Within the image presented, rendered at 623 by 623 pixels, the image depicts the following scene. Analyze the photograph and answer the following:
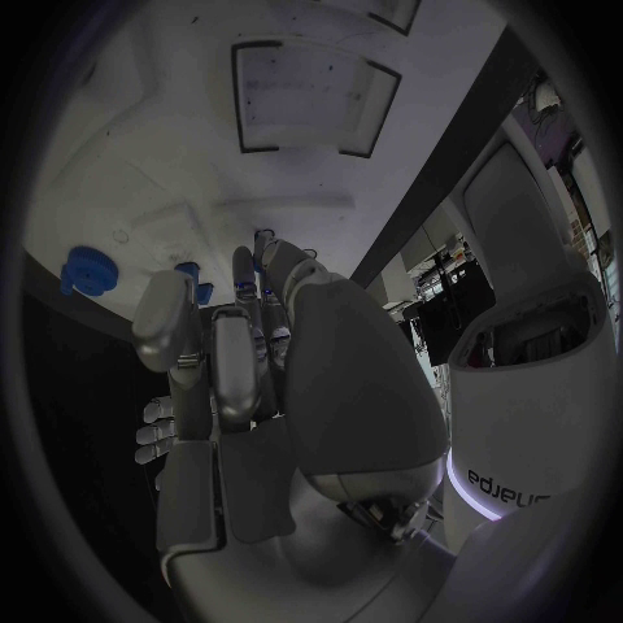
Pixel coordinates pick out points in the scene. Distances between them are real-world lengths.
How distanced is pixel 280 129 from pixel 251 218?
0.221 feet

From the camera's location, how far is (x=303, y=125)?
2.42 inches

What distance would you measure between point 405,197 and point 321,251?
0.095m

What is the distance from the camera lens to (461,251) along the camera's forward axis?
2.125ft

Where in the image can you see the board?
[156,170]

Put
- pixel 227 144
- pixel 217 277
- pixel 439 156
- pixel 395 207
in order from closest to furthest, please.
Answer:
pixel 227 144
pixel 439 156
pixel 395 207
pixel 217 277

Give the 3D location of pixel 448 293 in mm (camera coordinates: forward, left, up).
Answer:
(827, -836, 78)

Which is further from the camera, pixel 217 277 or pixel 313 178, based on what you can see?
pixel 217 277

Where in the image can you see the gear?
(88, 269)

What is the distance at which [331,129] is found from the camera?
0.212 ft

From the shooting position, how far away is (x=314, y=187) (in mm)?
113

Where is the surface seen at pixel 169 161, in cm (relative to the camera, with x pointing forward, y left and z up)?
(6.6, 7.7, 6.7)

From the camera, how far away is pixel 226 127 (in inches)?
2.57

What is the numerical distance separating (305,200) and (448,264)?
1.118 meters

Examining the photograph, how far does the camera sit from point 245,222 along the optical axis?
0.401ft

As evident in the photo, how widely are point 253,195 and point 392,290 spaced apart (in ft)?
4.622

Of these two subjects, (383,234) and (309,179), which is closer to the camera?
(309,179)

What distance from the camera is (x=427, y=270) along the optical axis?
100.4 cm

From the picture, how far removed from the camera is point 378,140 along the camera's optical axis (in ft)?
0.283
